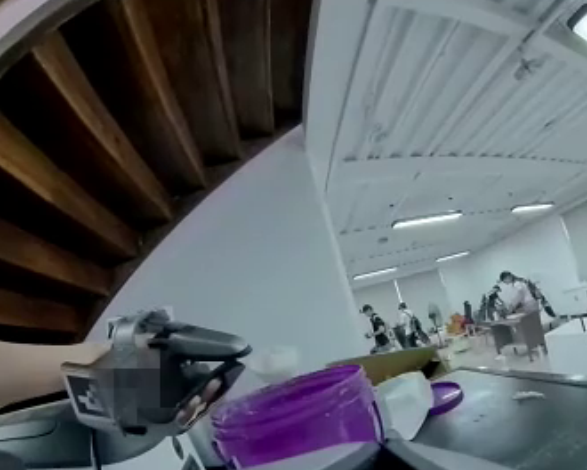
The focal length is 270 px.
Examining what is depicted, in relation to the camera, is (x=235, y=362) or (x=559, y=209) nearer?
(x=235, y=362)

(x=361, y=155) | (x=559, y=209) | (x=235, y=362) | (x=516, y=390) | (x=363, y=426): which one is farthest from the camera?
(x=559, y=209)

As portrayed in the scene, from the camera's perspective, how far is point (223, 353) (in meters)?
0.26

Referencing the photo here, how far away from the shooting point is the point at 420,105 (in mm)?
2035

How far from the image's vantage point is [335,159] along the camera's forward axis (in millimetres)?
2237

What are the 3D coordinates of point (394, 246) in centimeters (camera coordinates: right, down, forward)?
(159.7, 14.3, 417.8)

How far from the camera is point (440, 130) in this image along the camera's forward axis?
2338 millimetres

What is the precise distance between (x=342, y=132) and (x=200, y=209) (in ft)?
3.50

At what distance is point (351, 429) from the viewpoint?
183mm

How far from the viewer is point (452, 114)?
6.956 ft

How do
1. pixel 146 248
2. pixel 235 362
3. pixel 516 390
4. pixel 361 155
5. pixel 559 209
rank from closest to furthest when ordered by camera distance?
1. pixel 235 362
2. pixel 516 390
3. pixel 146 248
4. pixel 361 155
5. pixel 559 209

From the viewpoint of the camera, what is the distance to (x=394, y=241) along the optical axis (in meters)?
4.15

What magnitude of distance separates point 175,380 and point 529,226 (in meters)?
5.39

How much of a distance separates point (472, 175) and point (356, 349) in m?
2.80

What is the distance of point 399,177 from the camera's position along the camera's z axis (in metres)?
2.75

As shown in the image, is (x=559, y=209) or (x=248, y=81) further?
(x=559, y=209)

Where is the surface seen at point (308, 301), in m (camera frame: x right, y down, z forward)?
(0.082, 0.403, 1.638)

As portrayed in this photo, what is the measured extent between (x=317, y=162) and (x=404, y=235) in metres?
2.50

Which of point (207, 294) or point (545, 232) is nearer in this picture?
point (207, 294)

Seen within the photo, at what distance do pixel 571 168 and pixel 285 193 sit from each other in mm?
4225

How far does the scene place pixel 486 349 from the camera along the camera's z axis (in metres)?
3.23

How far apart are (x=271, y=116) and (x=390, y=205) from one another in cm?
245.7

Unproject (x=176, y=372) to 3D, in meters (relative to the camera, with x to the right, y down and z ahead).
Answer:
(-0.120, 0.123, 0.244)
